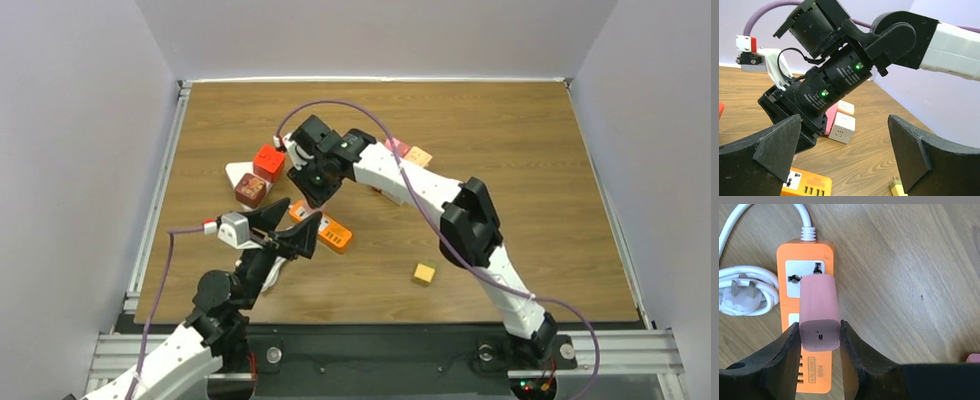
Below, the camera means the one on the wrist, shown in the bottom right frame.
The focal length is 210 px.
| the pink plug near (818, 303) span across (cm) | 2.6 |
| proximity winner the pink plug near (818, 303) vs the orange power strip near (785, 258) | pink plug |
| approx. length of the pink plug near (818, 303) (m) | 0.057 |
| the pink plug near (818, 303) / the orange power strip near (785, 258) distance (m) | 0.057 |
